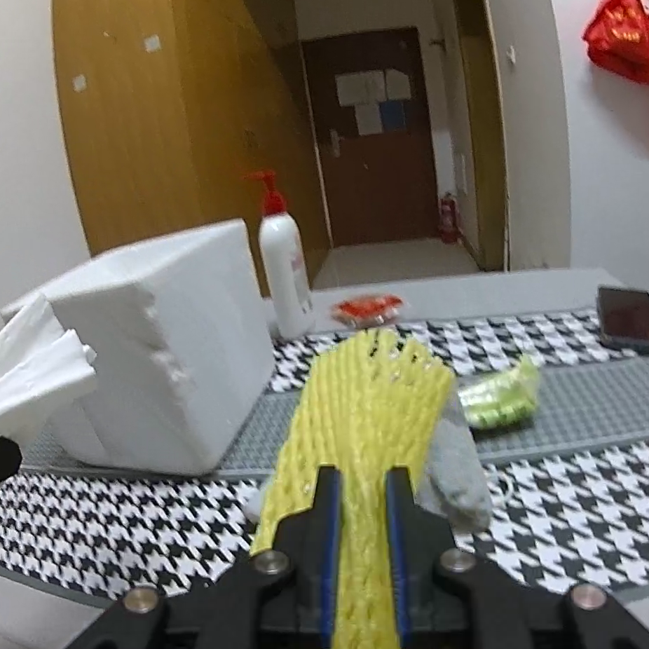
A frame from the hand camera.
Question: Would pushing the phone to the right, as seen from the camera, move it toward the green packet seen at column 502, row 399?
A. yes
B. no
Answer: B

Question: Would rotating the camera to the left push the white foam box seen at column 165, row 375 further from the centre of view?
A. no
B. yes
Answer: A

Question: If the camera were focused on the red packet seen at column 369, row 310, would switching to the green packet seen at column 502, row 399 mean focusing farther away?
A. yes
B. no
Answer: B

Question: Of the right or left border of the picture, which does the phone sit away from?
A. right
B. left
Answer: B

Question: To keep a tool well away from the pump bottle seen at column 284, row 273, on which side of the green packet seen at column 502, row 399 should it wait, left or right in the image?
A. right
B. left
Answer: A

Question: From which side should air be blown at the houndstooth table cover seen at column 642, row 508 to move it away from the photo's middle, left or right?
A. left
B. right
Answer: A

